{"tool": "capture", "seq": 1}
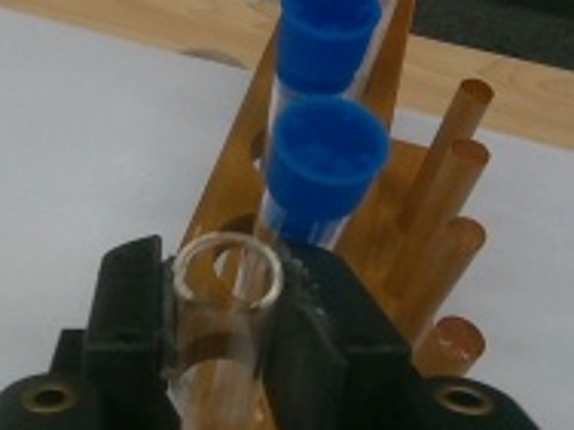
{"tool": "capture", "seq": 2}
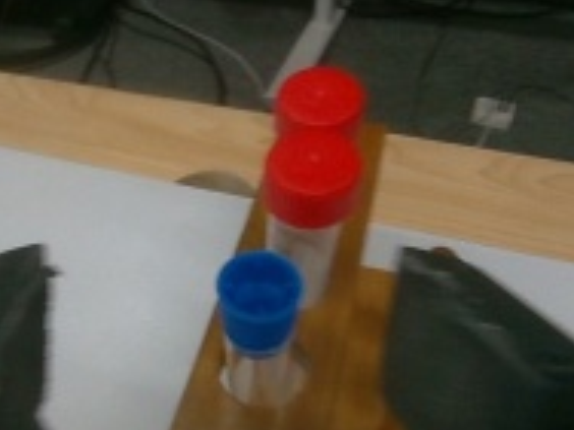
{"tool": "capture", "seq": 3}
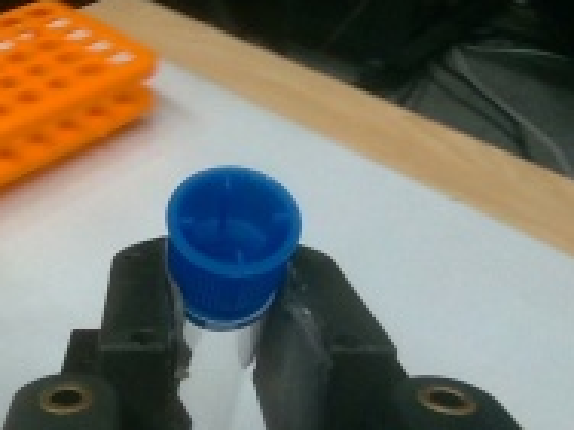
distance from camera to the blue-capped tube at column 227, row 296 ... 8.1 cm
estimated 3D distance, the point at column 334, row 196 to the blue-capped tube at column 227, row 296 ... 31.7 cm
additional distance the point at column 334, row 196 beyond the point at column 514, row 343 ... 6.9 cm
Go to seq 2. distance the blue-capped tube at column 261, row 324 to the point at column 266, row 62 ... 155.0 cm
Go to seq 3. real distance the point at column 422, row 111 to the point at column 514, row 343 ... 143.2 cm
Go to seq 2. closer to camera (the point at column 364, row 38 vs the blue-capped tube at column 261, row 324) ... the blue-capped tube at column 261, row 324
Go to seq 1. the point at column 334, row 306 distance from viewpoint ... 8.4 cm
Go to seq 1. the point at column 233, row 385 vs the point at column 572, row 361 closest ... the point at column 233, row 385
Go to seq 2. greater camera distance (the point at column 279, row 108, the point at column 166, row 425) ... the point at column 166, row 425
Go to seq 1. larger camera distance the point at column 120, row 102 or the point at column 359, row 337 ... the point at column 120, row 102
